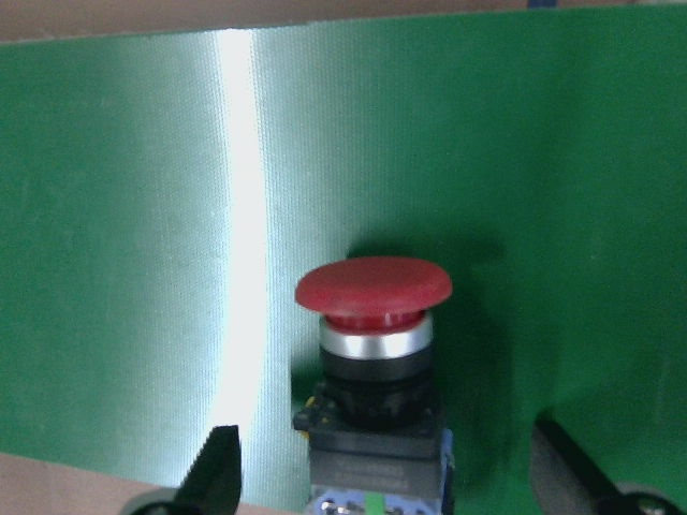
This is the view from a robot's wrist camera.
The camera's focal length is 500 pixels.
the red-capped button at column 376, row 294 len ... 3.9 centimeters
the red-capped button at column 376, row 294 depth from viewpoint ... 11.7 centimeters
